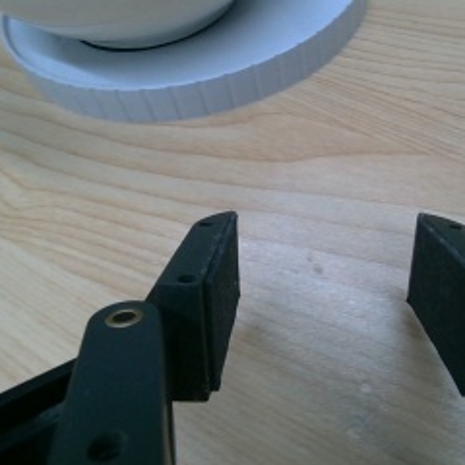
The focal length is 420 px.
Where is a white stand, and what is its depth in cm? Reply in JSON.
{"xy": [208, 72], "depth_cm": 15.1}
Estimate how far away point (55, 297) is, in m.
0.124
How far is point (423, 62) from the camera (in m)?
0.167
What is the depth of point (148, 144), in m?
0.155
